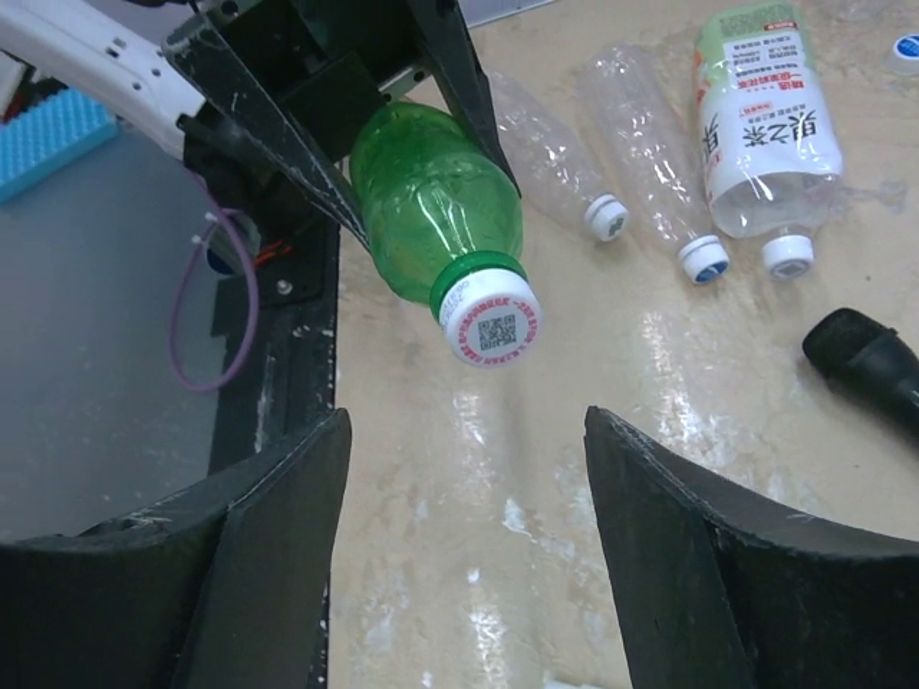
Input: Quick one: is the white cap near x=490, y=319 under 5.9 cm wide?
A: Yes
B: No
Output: A
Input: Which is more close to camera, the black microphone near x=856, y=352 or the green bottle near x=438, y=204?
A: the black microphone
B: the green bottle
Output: B
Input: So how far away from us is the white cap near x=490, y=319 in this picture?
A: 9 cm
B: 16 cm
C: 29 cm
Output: B
